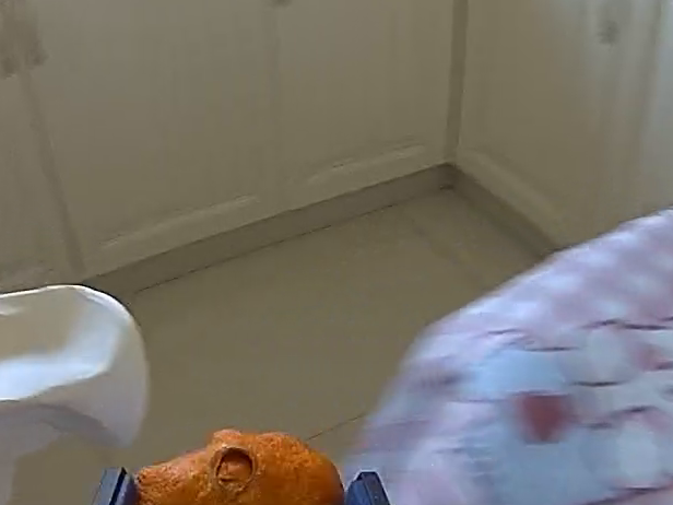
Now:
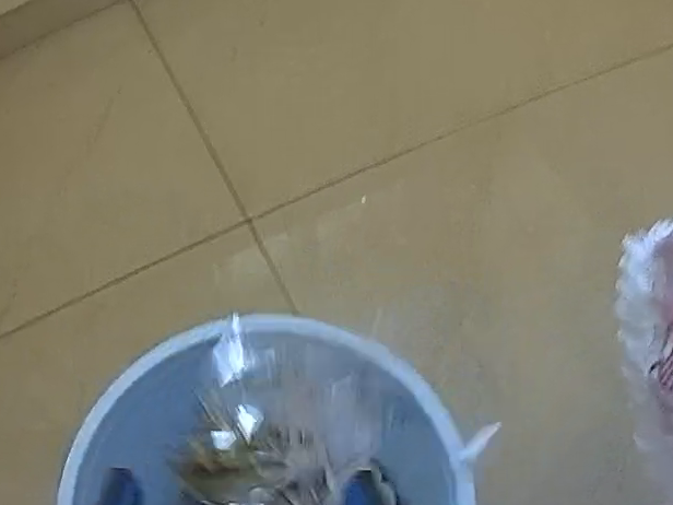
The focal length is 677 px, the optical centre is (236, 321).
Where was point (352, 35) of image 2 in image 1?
[221, 367]
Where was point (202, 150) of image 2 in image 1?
[100, 456]
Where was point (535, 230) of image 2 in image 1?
out of view
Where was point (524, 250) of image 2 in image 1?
out of view
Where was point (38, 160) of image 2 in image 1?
out of view
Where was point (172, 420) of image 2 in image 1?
out of view
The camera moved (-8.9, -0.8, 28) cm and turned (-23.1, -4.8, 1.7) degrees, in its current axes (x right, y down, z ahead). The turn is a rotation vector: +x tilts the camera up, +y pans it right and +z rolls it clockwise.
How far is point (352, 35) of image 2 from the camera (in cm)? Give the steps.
Match in image 1: (221, 367)
Lens distortion: too large to triangulate
Depth ≈ 85.0 cm
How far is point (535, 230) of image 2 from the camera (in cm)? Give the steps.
Match in image 1: out of view, so can't triangulate
Depth ≈ 68.9 cm
